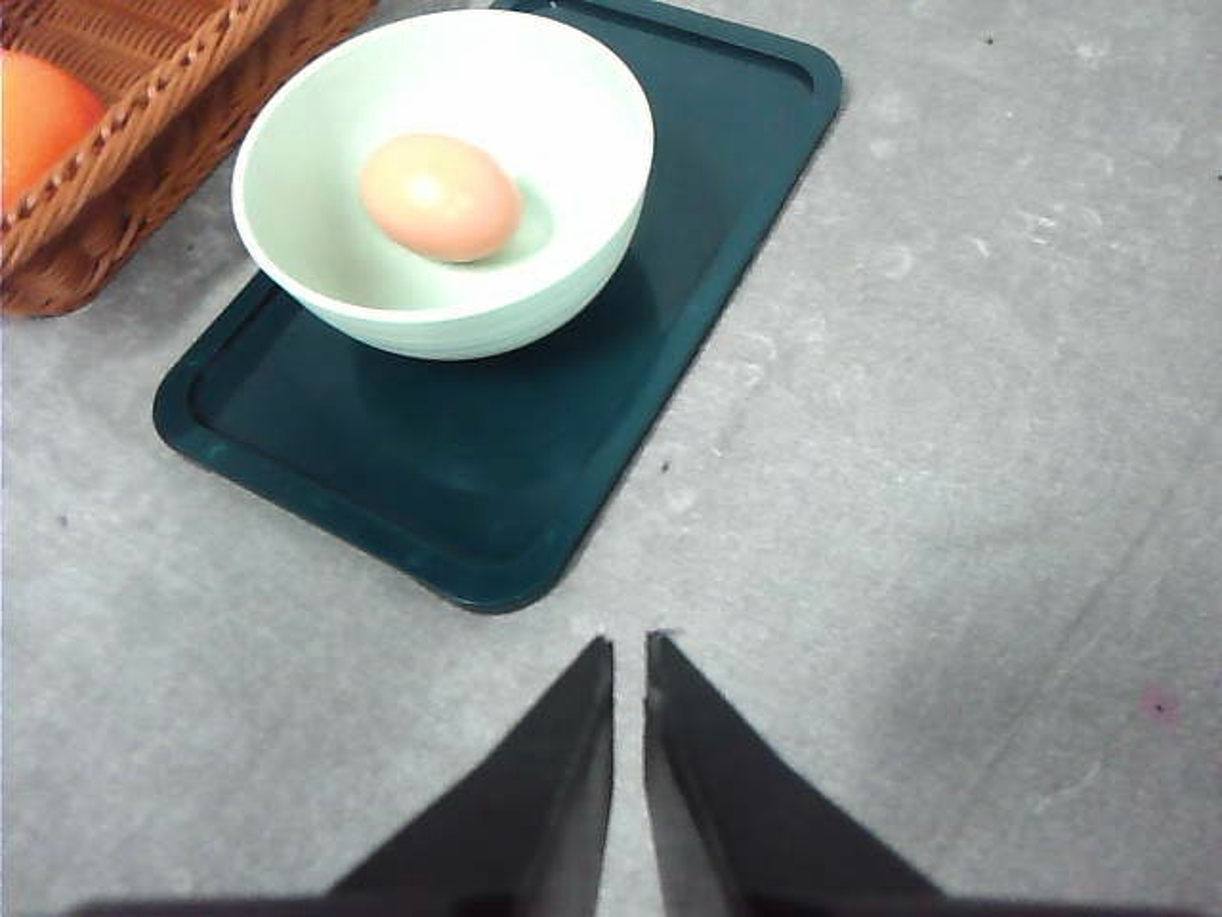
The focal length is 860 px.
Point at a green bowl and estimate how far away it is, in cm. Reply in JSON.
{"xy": [520, 85], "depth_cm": 30.8}
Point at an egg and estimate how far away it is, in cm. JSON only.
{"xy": [440, 195], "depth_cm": 28.7}
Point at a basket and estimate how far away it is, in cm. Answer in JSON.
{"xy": [184, 71], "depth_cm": 29.9}
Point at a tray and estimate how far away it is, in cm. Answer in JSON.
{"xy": [468, 472], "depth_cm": 28.8}
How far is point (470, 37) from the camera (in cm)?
30.2
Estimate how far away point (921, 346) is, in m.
0.302
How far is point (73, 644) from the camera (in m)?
0.273
